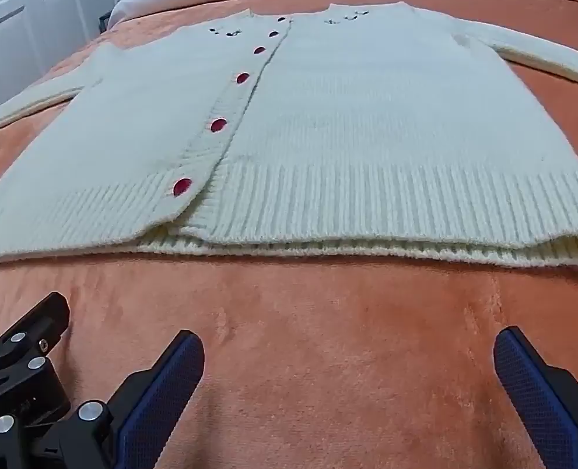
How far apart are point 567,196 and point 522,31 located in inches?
19.45

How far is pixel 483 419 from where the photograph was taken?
104 millimetres

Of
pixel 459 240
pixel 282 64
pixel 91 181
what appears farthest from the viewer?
pixel 282 64

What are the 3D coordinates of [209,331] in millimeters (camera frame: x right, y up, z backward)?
(-35, -41, -149)

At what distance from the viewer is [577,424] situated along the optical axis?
0.170ft

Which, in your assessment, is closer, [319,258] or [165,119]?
[319,258]

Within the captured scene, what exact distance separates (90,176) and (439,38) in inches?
15.37

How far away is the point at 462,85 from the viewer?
0.850 feet

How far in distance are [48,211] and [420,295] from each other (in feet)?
0.821

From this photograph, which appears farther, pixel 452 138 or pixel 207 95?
pixel 207 95

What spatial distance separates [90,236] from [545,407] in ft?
0.739

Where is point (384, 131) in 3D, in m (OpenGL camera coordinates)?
(0.060, 0.067, -0.221)

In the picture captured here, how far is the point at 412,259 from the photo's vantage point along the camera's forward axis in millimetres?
157

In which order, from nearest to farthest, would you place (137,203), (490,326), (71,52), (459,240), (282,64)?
(490,326) → (459,240) → (137,203) → (282,64) → (71,52)

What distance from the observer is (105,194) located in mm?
220

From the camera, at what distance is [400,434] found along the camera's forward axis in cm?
10.8

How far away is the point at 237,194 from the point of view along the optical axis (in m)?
0.194

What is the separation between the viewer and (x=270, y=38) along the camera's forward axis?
0.408m

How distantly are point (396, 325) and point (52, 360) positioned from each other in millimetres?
168

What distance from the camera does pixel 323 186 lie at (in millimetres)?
190

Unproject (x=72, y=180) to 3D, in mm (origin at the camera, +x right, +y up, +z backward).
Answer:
(-171, 41, -244)

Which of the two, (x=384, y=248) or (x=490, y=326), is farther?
(x=384, y=248)

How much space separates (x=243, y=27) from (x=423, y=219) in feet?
1.558
